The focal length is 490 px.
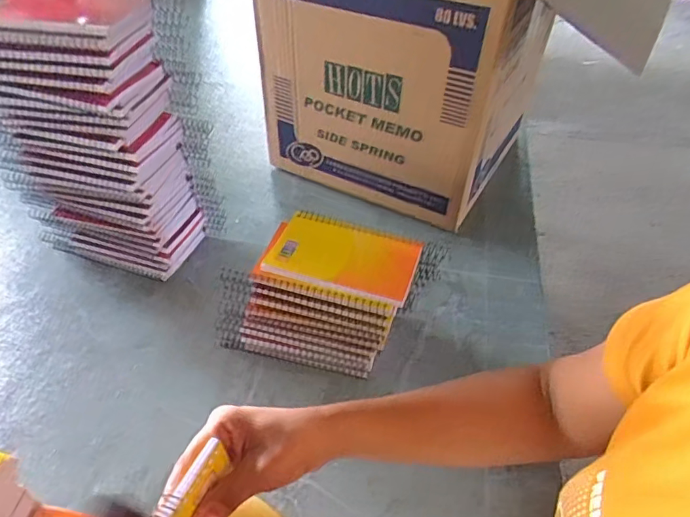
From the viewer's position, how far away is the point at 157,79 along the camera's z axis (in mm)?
470

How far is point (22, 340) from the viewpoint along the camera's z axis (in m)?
0.52

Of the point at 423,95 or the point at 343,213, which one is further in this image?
the point at 343,213

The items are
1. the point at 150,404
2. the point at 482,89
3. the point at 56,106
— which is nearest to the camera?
the point at 56,106

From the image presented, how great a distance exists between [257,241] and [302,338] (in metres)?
0.21

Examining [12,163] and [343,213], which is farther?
[343,213]

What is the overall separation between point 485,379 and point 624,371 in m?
0.10

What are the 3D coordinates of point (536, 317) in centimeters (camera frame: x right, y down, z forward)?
(21.6, 6.6, 55.2)

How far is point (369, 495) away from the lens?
0.41m

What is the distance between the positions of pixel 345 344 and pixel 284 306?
66 mm

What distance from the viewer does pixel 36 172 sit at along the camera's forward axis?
1.640ft

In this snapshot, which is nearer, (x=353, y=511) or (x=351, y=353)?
(x=353, y=511)

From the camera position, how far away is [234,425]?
32.4 centimetres

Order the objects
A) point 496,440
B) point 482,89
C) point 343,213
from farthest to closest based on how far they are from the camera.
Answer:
point 343,213
point 482,89
point 496,440

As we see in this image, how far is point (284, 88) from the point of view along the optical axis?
627 mm

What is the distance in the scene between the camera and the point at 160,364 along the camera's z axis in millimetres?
492

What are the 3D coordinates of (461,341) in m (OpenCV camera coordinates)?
(0.124, 0.089, 0.523)

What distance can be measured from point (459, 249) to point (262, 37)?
361 mm

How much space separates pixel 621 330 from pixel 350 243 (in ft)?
0.76

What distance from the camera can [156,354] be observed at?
1.637ft

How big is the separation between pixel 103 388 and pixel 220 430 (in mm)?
218

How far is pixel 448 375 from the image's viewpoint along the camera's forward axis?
49.9 centimetres

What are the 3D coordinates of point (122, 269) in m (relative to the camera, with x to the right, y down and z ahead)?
(-0.266, 0.013, 0.587)
